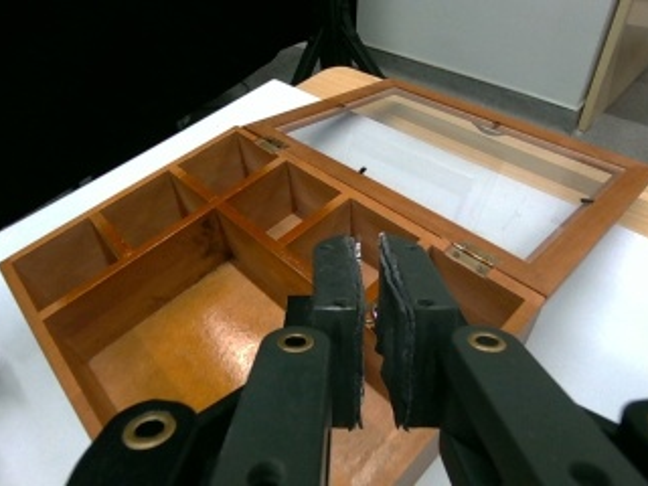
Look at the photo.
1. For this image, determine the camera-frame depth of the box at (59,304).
Close to 251 mm.
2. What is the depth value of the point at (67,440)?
250 mm, roughly.
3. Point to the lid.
(464,173)
